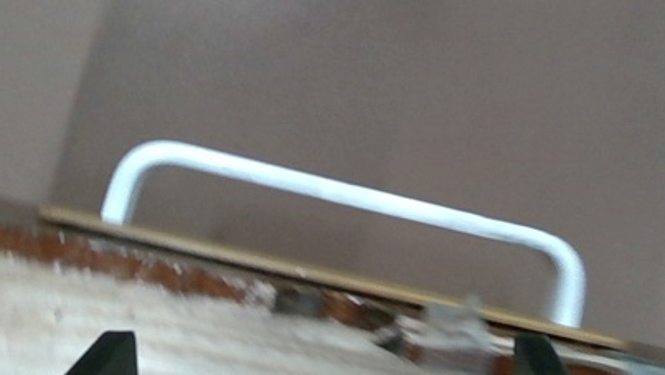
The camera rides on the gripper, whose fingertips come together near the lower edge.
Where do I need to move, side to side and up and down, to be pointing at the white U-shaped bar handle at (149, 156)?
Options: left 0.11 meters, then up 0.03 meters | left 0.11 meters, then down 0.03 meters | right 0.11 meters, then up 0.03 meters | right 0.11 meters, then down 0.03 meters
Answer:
left 0.11 meters, then up 0.03 meters
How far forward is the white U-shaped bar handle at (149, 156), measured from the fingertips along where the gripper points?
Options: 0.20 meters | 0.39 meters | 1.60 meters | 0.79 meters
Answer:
0.20 meters
